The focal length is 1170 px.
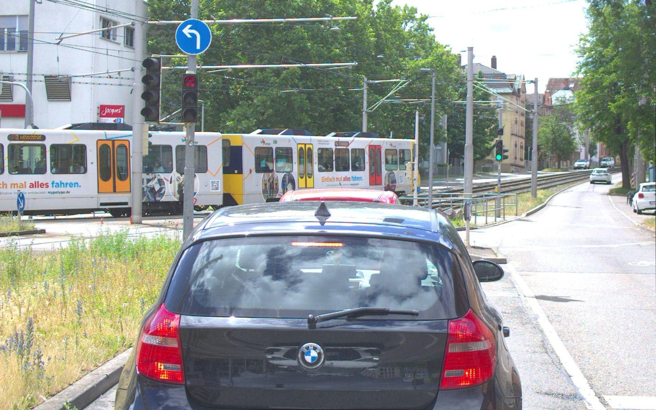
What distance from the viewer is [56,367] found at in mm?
8364

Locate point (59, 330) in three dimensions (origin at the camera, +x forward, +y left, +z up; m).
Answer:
(10.32, 2.35, -1.13)

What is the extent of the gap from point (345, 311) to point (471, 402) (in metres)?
0.70

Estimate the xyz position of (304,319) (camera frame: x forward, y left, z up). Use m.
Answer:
(4.47, 0.08, -0.45)

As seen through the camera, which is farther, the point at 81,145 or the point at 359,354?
the point at 81,145

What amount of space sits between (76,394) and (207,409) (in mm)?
3776

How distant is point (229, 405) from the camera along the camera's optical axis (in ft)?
14.6

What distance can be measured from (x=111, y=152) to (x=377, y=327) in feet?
137

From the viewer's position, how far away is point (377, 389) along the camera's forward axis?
4.36 metres

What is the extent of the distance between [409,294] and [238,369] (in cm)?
88

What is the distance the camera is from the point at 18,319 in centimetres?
1092

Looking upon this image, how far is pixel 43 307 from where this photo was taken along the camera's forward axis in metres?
12.6

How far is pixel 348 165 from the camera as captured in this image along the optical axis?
57099 millimetres

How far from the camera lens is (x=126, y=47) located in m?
71.3

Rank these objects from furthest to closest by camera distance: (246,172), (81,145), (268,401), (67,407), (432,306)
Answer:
(246,172), (81,145), (67,407), (432,306), (268,401)

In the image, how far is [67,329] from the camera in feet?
33.2

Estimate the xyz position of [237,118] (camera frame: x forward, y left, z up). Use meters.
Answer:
(73.02, 5.49, 5.11)

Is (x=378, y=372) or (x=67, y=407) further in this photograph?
(x=67, y=407)

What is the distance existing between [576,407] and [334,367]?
4.25 meters

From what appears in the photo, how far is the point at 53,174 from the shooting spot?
43.7 metres

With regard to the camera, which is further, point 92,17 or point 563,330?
point 92,17

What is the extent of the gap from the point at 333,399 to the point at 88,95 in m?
66.4

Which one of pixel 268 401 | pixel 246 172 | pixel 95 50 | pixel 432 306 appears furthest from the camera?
pixel 95 50
